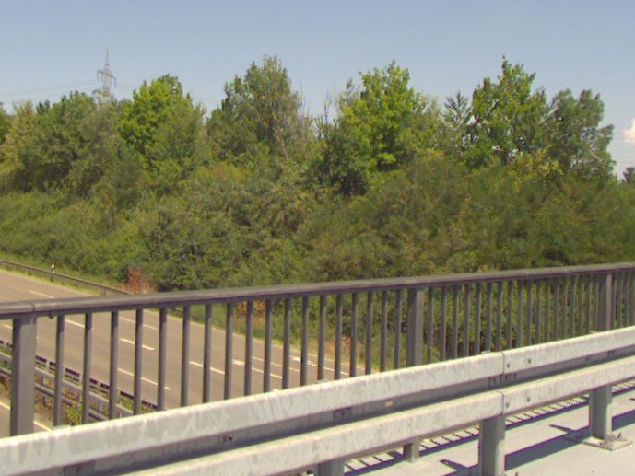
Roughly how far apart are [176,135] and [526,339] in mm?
71323

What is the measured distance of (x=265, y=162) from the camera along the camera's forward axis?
234 ft

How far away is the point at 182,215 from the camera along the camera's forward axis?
6798cm

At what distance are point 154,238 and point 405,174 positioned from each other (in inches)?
821

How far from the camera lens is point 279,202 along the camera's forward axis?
6095 cm

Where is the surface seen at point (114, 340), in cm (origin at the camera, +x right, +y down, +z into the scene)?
(-1017, 495, 4514)

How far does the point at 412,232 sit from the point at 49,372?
25.6 m

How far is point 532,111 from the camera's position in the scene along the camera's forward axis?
2417 inches

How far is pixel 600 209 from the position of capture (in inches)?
2022

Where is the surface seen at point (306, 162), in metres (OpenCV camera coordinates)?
(-0.89, -5.22, 66.00)

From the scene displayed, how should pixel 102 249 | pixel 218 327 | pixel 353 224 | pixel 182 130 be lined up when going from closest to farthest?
pixel 218 327
pixel 353 224
pixel 102 249
pixel 182 130

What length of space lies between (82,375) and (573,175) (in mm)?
31150

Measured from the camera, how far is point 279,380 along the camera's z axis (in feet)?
127

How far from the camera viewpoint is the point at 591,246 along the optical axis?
158ft

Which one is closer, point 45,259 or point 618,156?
point 618,156

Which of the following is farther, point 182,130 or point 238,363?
point 182,130

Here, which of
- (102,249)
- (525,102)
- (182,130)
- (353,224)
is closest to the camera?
(353,224)

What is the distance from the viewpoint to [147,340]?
1796 inches

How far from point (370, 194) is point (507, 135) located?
9.57m

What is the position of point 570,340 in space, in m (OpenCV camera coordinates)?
(1.73, 0.67, 6.67)

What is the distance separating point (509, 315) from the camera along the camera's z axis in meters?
5.89

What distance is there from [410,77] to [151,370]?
35.7 metres

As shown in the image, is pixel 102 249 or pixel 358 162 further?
pixel 102 249
